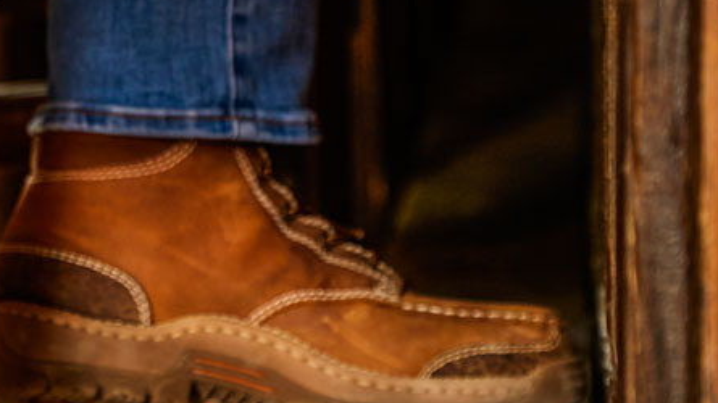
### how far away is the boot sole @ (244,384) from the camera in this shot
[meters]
1.27 m

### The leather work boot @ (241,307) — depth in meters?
1.27 m

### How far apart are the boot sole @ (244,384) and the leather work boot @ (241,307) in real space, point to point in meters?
0.04 m

